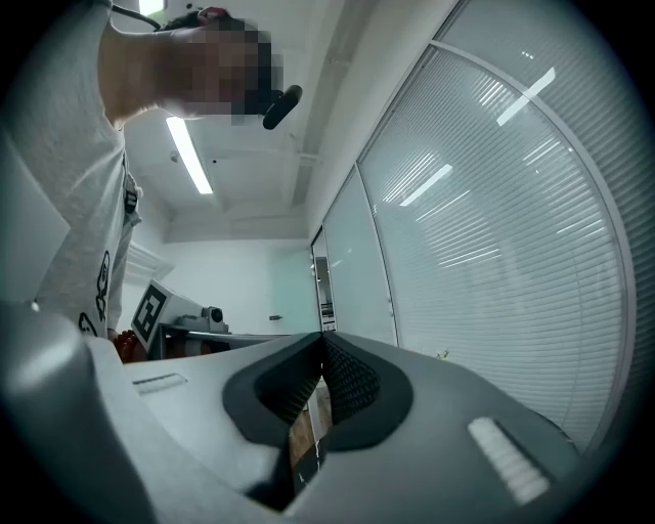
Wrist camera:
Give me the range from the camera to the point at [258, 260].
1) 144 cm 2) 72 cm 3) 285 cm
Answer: 3
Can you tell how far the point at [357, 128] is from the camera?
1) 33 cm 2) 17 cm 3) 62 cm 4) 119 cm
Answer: 4
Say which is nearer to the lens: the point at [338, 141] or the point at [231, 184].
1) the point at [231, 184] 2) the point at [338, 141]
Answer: 2
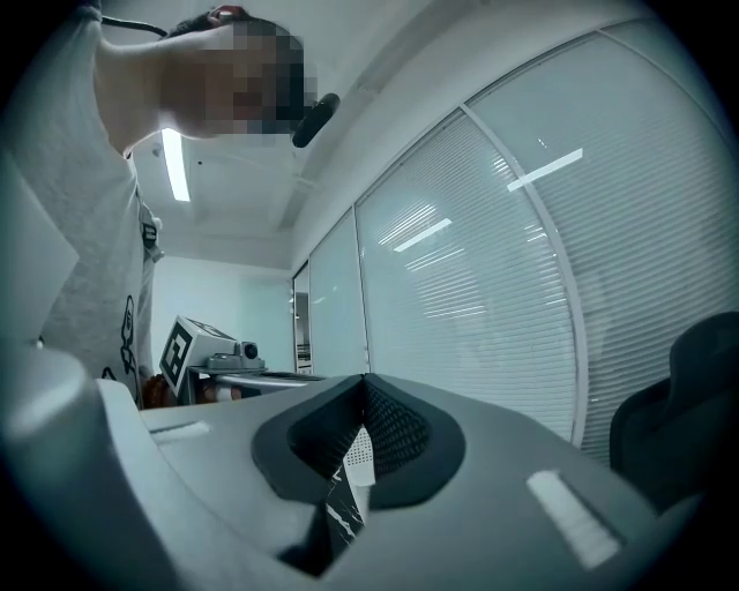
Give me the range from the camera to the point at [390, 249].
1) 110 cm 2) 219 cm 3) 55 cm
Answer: 1
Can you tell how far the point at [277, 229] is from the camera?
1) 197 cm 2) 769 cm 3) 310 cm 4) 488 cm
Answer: 3
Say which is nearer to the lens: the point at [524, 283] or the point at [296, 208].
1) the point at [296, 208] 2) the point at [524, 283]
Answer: 2
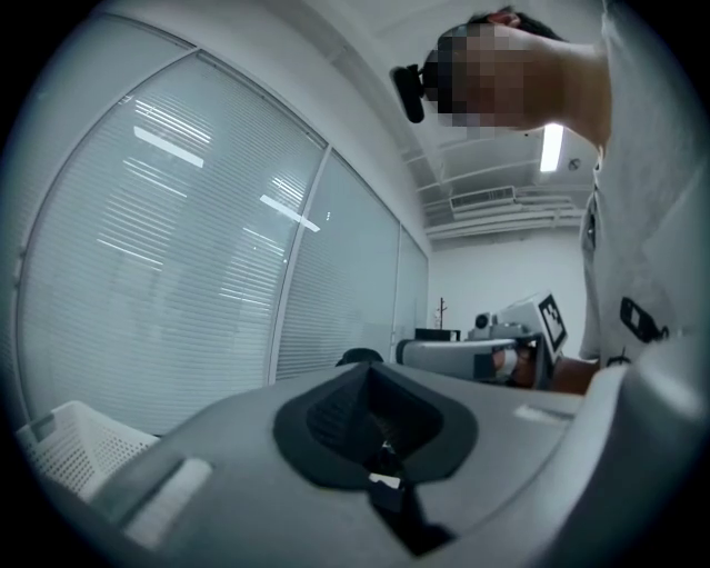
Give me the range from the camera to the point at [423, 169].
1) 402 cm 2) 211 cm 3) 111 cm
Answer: 2
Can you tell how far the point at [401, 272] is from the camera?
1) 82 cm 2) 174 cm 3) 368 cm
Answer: 2
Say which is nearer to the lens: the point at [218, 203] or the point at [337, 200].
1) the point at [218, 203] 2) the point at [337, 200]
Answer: 1
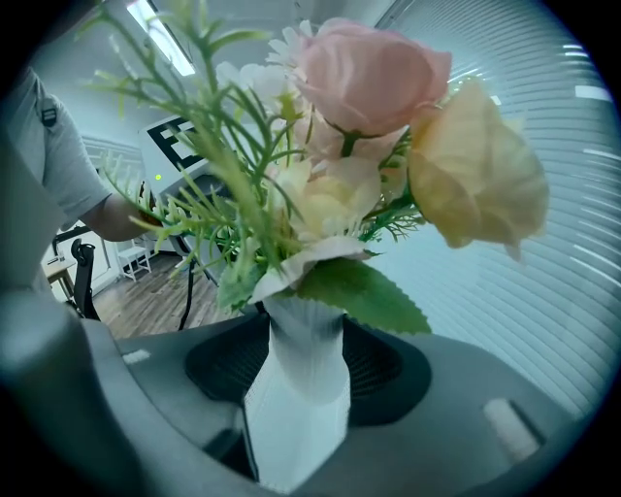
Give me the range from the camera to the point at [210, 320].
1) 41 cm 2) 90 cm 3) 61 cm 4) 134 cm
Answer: 4
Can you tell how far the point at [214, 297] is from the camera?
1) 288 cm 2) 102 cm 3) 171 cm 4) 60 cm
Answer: 3
